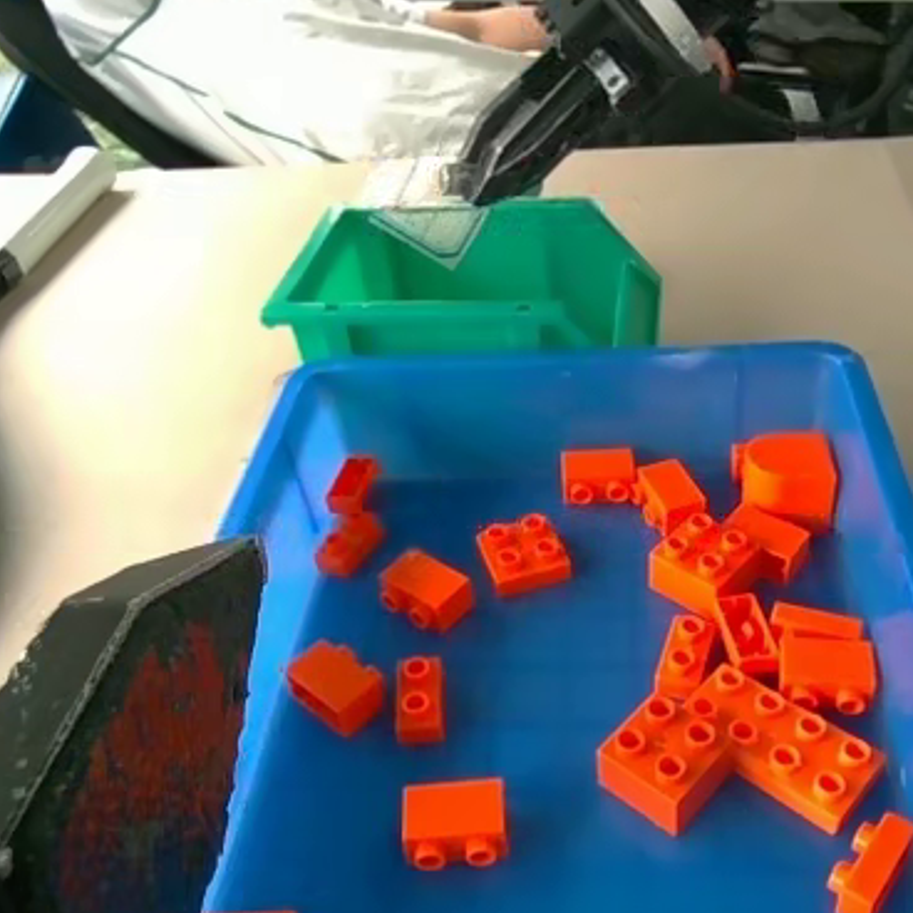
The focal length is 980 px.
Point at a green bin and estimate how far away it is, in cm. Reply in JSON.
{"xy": [547, 276], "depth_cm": 47.5}
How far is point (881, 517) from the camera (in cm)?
30.8
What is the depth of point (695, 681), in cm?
31.0
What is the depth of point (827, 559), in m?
0.353
